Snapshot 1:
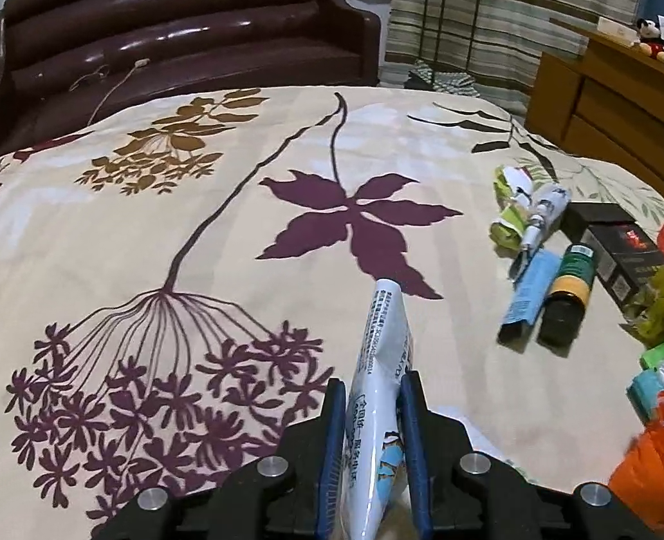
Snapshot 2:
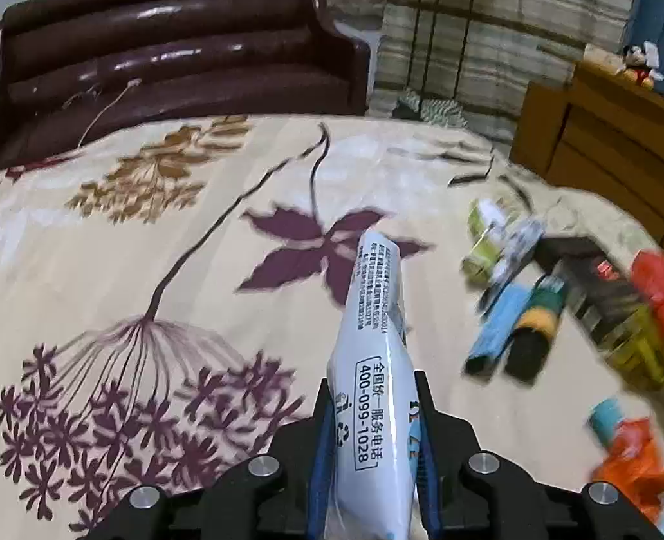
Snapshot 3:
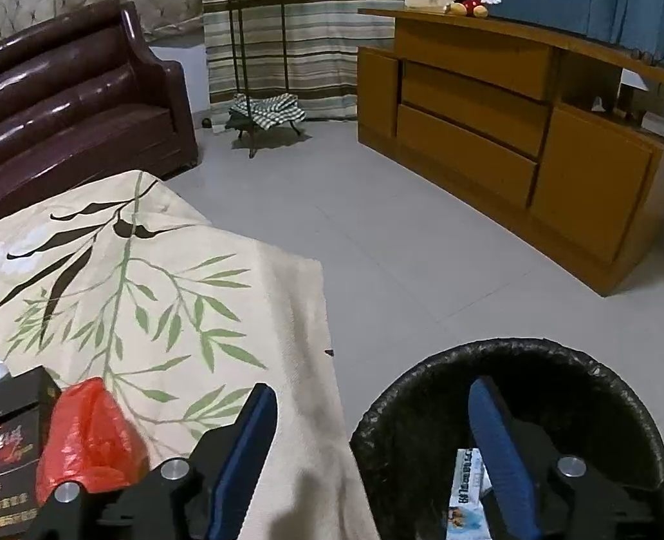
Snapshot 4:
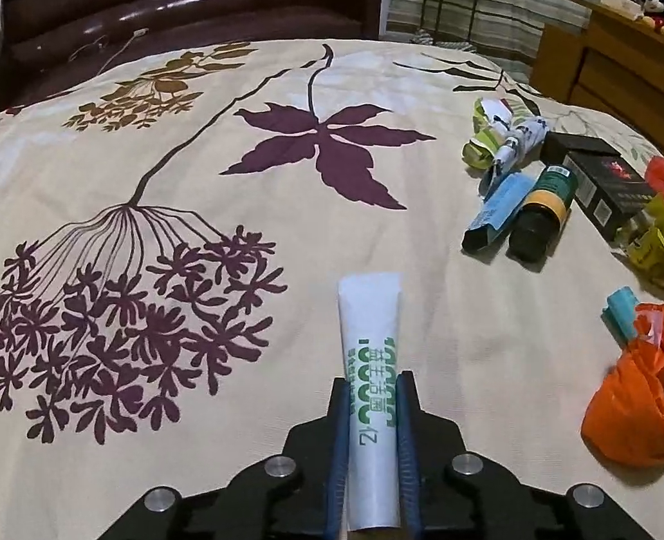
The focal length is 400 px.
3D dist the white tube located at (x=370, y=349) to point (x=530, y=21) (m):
2.354
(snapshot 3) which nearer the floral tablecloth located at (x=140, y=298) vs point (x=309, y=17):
floral tablecloth located at (x=140, y=298)
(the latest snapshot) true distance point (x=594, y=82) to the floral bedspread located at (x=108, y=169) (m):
1.747
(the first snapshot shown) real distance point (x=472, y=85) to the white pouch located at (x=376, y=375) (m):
2.138
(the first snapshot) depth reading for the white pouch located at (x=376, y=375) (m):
0.114
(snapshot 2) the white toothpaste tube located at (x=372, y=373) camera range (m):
0.106
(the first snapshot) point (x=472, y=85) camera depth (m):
1.851
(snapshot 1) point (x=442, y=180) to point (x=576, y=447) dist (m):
0.208
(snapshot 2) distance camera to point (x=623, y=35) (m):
1.330
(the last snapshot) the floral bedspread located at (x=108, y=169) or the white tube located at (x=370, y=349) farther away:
floral bedspread
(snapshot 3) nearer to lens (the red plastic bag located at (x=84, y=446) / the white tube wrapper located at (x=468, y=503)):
red plastic bag
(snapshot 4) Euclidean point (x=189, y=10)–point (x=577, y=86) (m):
1.842
